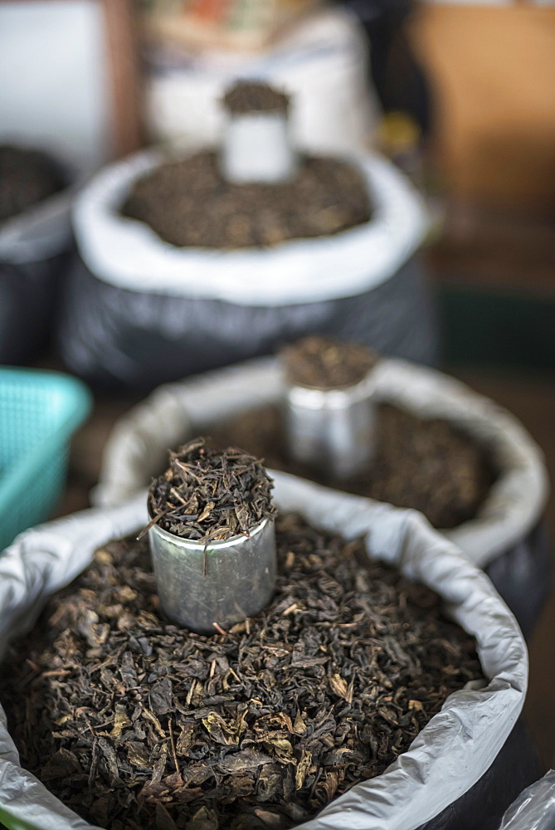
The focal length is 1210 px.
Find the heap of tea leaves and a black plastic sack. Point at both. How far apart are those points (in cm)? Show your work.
Heap of tea leaves: pixel (248, 205), depth ≈ 126.0 cm
Black plastic sack: pixel (228, 329), depth ≈ 123.9 cm
Gap in the image plane ≈ 13.2 cm
Depth gap = 126.0 − 123.9 = 2.1 cm
Distance = √(gap in the image plane² + depth gap²) = √(13.2² + 2.1²) = 13.4 cm
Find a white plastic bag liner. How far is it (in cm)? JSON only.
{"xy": [391, 388], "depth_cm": 120.5}
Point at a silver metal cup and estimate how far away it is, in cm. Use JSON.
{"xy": [213, 577], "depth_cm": 84.3}
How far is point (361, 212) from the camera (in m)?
1.300
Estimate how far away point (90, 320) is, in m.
1.305
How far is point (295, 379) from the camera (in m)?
1.072
